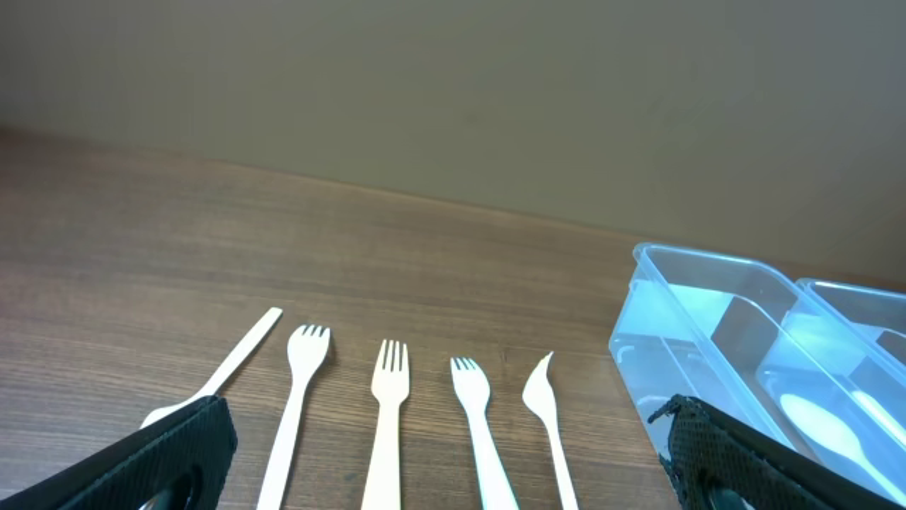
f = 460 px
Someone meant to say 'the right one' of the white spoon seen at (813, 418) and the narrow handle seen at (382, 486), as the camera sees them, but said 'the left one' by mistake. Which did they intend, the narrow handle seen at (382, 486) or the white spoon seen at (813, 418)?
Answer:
the white spoon
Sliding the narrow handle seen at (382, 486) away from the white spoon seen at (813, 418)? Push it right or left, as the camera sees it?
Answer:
left
